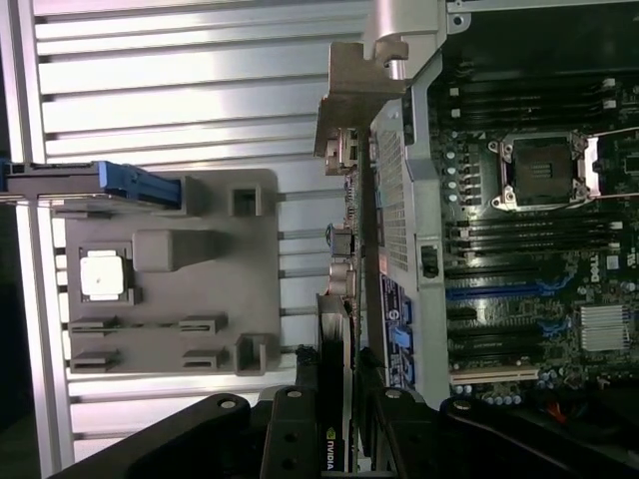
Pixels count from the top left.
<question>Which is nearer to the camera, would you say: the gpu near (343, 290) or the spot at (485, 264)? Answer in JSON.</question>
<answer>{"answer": "gpu near (343, 290)"}</answer>
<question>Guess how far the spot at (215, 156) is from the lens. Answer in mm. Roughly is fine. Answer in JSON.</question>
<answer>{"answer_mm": 407}</answer>
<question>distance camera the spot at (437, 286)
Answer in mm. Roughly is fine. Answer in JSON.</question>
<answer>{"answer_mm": 240}</answer>
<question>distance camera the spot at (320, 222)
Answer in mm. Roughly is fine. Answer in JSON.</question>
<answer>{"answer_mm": 409}</answer>
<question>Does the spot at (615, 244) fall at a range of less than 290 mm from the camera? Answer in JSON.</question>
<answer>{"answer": false}</answer>
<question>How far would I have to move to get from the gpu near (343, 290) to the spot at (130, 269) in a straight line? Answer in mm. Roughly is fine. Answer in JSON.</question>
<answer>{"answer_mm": 319}</answer>
